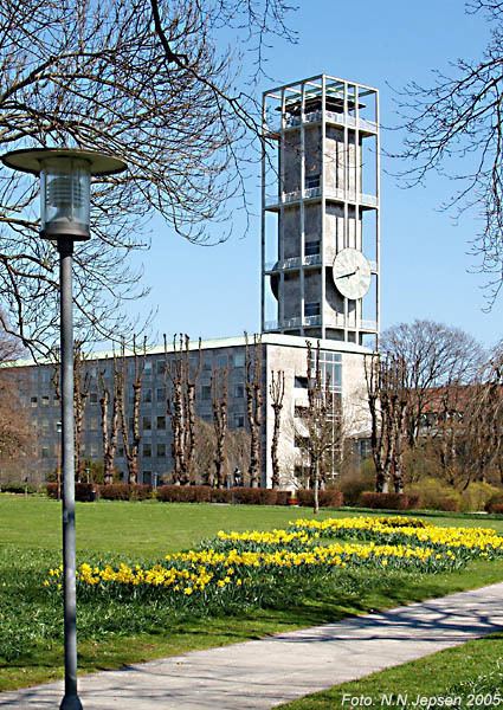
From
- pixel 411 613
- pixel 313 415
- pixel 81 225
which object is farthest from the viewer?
pixel 313 415

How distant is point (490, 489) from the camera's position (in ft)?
137

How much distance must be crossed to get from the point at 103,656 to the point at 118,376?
46.8m

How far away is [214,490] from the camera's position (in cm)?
4647

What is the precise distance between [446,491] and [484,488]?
1.66 m

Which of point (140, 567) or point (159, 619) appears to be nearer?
point (159, 619)

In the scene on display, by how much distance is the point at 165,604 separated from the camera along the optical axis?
11453mm

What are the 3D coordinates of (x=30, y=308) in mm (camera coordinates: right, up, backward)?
(-3022, 638, -14430)

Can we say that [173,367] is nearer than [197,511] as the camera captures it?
No

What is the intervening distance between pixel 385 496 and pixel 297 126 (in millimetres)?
43078

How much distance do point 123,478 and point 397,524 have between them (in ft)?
174

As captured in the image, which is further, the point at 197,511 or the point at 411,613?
the point at 197,511

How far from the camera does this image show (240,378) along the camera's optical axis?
7075 cm

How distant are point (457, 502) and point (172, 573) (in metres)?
30.2

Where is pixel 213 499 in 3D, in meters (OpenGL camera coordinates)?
(-1.66, -6.37, -46.41)

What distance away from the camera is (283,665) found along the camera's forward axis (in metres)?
8.84

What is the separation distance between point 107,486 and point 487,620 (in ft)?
126

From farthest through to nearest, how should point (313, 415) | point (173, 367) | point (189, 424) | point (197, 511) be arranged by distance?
point (173, 367) > point (189, 424) > point (313, 415) > point (197, 511)

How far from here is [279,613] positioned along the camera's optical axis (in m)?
11.7

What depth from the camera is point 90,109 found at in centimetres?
1203

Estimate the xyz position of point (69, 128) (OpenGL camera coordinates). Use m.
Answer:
(-1.98, 2.47, -11.50)

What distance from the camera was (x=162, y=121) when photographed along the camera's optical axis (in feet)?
39.2

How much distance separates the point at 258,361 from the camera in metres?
59.2
